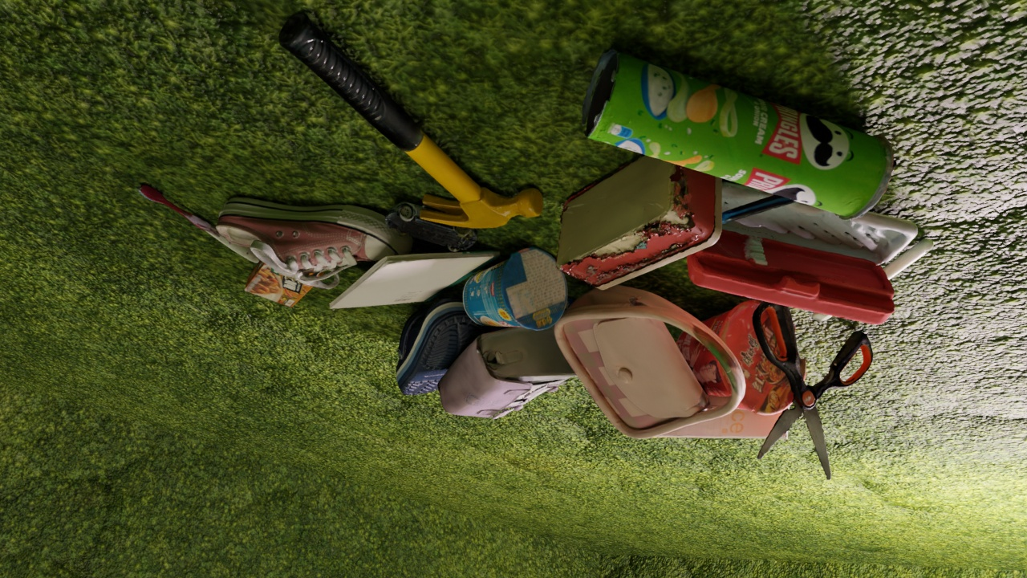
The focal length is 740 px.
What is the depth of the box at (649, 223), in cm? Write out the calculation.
Edges: (557, 256), (722, 188)
Real size across the line of sight ≈ 16.9 cm
Size in the image = √((722 − 557)² + (256 − 188)²) = 178 px
Distance = focal length × real size / size in the image = 740 × 16.9 / 178 = 70.3 cm
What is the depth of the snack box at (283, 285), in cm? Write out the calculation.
Edges: (249, 274), (300, 299)
Real size across the line of sight ≈ 8.1 cm
Size in the image = √((300 − 249)² + (299 − 274)²) = 57 px
Distance = focal length × real size / size in the image = 740 × 8.1 / 57 = 105.2 cm
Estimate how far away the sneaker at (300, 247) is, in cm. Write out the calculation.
Edges: (213, 236), (409, 251)
Real size across the line of sight ≈ 23.4 cm
Size in the image = √((409 − 213)² + (251 − 236)²) = 197 px
Distance = focal length × real size / size in the image = 740 × 23.4 / 197 = 87.9 cm
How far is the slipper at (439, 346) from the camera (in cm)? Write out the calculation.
Edges: (461, 303), (397, 384)
Real size across the line of sight ≈ 15.2 cm
Size in the image = √((461 − 397)² + (384 − 303)²) = 103 px
Distance = focal length × real size / size in the image = 740 × 15.2 / 103 = 109.2 cm
